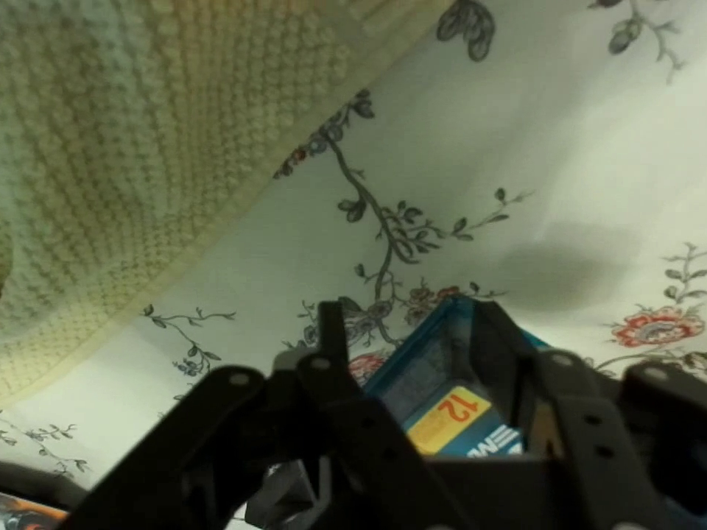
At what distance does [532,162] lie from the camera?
159 mm

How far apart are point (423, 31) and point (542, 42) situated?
0.031 m

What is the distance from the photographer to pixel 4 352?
0.190m

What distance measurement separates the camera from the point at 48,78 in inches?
4.30

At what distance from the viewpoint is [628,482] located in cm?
8.1

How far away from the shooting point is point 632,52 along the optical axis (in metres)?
0.141

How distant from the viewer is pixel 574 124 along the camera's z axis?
15.2cm

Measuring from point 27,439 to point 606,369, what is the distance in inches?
10.31

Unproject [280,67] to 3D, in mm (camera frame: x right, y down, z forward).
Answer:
(-18, -49, 134)

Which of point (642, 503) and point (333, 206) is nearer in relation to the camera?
point (642, 503)

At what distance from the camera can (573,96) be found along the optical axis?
0.485 ft

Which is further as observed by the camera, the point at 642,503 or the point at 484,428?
the point at 484,428

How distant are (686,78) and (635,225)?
4.4 centimetres

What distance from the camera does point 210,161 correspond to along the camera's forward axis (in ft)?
0.491

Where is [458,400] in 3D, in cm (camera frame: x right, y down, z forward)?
(3.3, 4.3, 17.3)

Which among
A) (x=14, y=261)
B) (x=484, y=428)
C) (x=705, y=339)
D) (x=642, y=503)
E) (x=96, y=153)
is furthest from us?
(x=705, y=339)

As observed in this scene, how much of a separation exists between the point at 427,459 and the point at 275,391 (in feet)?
0.132

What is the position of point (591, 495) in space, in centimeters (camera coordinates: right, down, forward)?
(3.4, 3.3, 7.9)

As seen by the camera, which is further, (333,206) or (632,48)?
(333,206)

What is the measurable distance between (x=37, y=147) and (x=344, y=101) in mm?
76

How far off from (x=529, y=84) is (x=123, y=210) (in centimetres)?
11.3

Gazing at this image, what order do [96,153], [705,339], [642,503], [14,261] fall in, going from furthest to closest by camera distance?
[705,339], [14,261], [96,153], [642,503]

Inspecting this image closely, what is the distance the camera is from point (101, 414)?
0.782 ft
